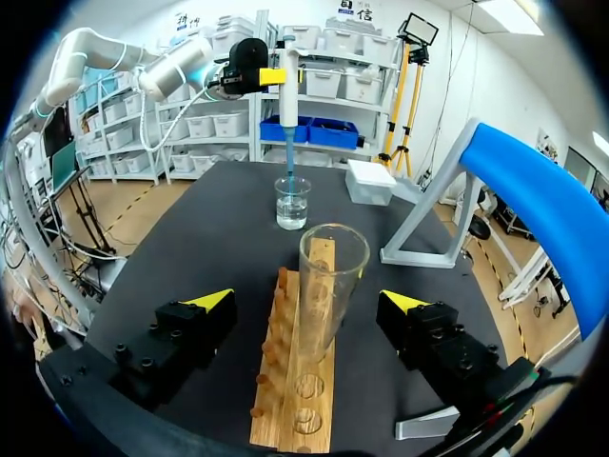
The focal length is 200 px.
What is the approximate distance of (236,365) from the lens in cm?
17.9

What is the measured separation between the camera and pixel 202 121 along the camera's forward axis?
156.2 cm

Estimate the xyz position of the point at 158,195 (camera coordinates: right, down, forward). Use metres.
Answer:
(-1.707, -0.303, 1.806)

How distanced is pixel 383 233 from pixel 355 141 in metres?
1.383

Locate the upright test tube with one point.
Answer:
[330,287]

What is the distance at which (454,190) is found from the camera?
7.438 ft

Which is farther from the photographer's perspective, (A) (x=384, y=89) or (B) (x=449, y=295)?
(A) (x=384, y=89)

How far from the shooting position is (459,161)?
0.202 metres

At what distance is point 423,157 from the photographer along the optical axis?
2.118 metres

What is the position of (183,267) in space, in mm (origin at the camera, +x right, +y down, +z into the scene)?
(-207, 74, 280)

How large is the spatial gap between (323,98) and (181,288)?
1614 mm

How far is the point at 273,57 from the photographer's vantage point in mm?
1412

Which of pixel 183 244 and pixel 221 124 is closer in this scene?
pixel 183 244

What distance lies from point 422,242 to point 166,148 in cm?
261.8

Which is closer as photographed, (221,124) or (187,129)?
(221,124)

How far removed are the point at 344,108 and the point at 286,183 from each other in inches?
79.19

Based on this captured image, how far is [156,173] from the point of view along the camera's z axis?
1.944 meters

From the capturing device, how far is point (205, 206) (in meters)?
0.419
